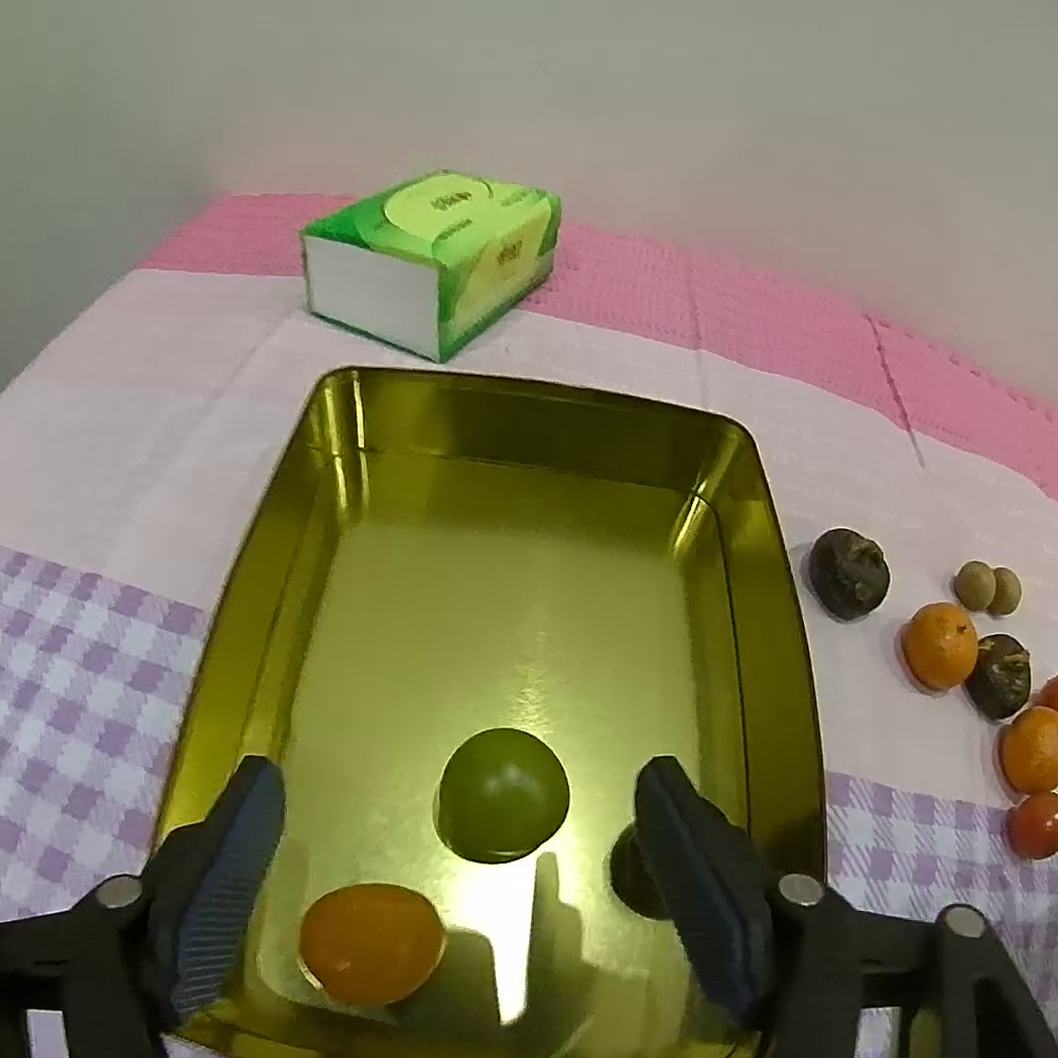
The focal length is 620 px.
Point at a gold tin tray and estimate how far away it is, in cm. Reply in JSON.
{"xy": [758, 545], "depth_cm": 21.0}
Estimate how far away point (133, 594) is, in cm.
22.8
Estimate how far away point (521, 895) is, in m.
0.178
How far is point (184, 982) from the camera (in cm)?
6.3
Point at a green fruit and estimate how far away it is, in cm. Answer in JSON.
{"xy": [503, 794], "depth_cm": 16.3}
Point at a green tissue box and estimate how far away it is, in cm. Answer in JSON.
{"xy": [430, 263], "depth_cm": 26.6}
